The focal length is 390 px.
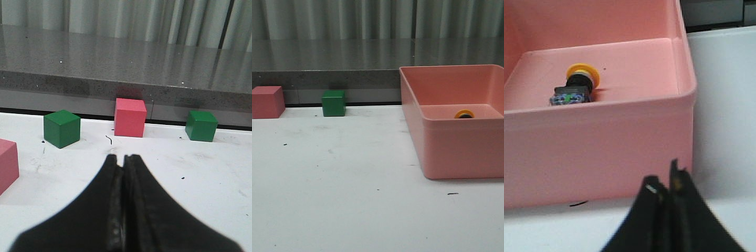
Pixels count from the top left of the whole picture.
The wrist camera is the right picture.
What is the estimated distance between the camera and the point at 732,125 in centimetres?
38.6

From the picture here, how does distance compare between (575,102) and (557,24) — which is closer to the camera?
(575,102)

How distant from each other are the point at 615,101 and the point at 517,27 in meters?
0.349

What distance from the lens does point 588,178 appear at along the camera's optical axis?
0.313m

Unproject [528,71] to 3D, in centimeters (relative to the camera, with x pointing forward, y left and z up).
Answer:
(53.0, 13.5, 7.4)

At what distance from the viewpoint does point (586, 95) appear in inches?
16.36

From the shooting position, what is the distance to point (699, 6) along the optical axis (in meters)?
0.559

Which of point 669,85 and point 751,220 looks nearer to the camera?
point 751,220

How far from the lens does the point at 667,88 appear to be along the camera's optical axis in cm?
45.1

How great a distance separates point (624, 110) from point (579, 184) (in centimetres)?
8.4

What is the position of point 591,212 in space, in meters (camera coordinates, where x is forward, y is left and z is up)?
(0.323, 0.030, -0.070)

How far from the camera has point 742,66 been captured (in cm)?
47.2

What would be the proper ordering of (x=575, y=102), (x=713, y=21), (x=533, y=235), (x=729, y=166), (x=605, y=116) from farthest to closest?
(x=713, y=21), (x=575, y=102), (x=729, y=166), (x=533, y=235), (x=605, y=116)

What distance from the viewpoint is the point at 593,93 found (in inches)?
18.33

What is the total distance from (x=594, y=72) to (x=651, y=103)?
0.201 metres

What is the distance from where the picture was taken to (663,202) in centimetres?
9.7

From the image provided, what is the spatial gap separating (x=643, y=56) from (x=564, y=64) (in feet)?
0.354
